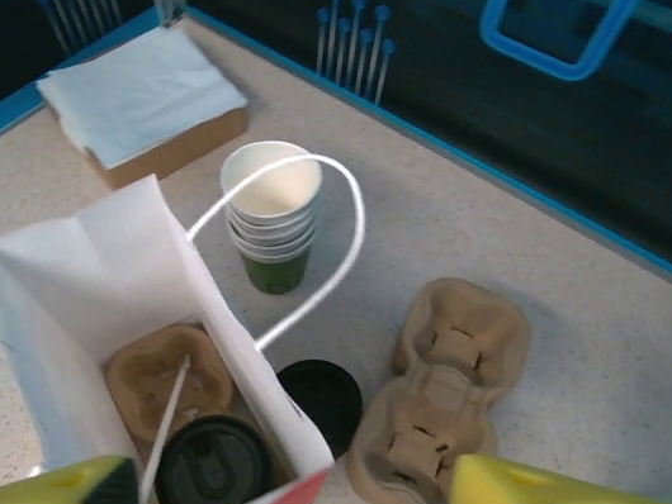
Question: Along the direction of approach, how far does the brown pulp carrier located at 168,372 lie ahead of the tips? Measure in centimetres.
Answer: 34.9 centimetres

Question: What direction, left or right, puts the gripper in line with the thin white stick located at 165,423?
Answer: left

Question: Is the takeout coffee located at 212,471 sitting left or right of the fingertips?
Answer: left

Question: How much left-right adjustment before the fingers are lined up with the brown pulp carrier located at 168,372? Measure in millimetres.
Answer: 123 millimetres left

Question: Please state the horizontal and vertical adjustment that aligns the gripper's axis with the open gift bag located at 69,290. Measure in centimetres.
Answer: 16.1 centimetres left, then 8.5 centimetres down

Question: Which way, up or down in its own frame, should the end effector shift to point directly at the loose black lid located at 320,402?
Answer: down

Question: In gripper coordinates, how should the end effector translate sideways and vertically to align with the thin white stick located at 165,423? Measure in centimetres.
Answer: 10.1 centimetres left, then 20.1 centimetres down

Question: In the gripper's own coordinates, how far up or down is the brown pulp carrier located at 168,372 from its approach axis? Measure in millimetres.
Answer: 222 millimetres down

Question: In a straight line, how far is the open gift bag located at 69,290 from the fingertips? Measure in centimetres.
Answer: 31.5 centimetres

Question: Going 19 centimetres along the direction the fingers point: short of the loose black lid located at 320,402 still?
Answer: yes

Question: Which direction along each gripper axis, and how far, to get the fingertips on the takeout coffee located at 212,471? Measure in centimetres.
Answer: 5.6 centimetres left, then 20.2 centimetres down, then 19.8 centimetres forward

